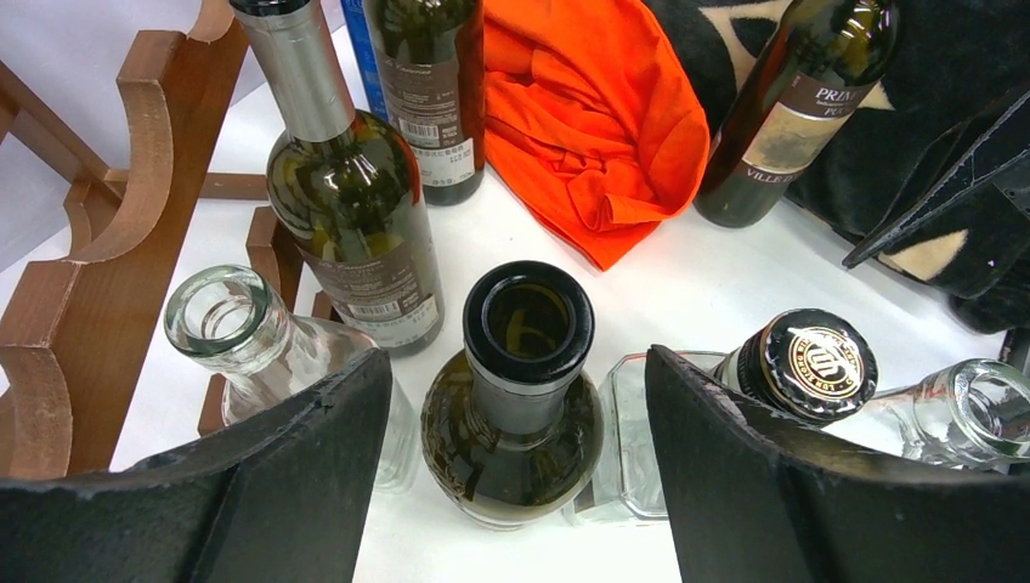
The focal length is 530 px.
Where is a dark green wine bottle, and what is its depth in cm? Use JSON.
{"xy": [423, 30], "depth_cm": 31.4}
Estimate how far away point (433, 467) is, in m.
0.21
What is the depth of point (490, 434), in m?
0.18
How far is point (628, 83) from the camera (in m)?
0.44
